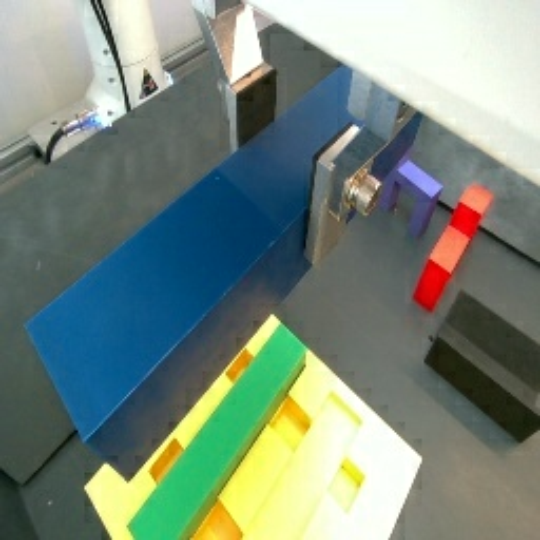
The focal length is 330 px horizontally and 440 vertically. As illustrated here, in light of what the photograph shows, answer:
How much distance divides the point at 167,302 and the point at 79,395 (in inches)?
1.32

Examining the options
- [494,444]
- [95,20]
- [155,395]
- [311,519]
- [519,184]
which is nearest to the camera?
[155,395]

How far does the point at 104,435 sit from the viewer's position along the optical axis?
3.85 inches

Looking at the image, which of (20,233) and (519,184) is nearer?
(20,233)

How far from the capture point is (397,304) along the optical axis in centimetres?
47.1

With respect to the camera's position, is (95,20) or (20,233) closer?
(20,233)

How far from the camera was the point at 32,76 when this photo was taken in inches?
25.90

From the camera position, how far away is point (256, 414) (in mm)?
313

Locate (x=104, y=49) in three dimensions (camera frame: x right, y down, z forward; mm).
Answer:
(-239, -251, 491)

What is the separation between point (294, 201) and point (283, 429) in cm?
26.3

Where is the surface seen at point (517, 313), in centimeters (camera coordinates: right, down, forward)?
(35.9, 4.3, 46.2)

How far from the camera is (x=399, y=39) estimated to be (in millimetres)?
64

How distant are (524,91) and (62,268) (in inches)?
16.60

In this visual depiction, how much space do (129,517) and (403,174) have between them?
486mm

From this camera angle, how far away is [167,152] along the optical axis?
0.443 metres

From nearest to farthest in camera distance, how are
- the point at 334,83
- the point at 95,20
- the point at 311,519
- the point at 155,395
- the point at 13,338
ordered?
the point at 155,395
the point at 334,83
the point at 311,519
the point at 13,338
the point at 95,20

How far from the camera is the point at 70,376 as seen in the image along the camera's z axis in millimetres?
100

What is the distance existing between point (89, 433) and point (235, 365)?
0.282 meters

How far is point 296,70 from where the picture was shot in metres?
0.640

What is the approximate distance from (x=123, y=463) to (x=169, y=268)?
53 millimetres

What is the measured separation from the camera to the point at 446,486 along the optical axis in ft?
1.162

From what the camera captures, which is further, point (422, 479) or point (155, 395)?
point (422, 479)

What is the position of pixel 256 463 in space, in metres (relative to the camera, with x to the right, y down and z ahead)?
(-0.007, 0.137, 0.316)
